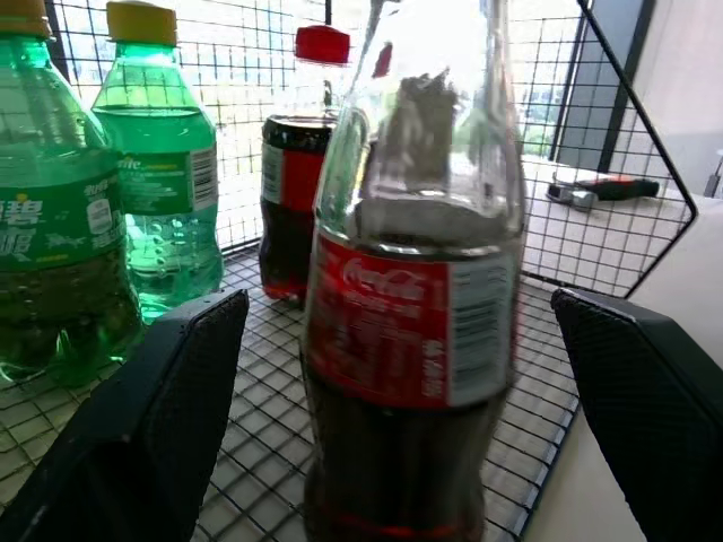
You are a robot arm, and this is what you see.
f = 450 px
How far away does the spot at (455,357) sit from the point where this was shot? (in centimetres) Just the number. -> 8.2
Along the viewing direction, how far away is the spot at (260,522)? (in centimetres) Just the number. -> 14.7
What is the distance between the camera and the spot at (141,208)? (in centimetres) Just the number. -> 21.4
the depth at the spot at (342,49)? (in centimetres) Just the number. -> 24.1
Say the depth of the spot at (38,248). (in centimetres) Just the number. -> 16.6
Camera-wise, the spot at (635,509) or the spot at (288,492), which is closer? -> spot at (635,509)
